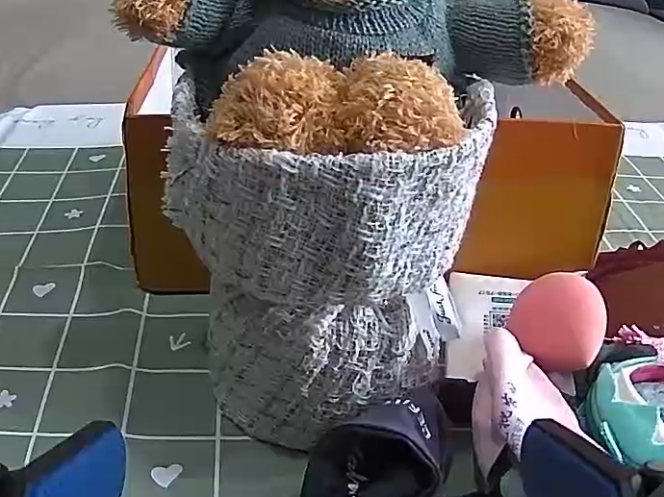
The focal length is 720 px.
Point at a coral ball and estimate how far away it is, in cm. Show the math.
Pixel: (560, 325)
Endpoints: (525, 286), (597, 354)
Apparent span = sqrt((597 - 525)^2 + (354 - 286)^2) = 99 px
True span: about 5.0 cm
Depth = focal length * true span / apparent span = 720 * 5.0 / 99 = 36.4 cm
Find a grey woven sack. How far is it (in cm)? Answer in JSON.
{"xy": [329, 253], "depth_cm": 25.8}
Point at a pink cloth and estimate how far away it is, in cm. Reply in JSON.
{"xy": [502, 397], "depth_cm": 28.6}
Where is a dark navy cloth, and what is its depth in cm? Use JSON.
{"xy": [377, 469], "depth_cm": 29.4}
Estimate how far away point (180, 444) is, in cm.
33.2
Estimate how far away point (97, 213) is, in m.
0.510
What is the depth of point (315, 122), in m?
0.237
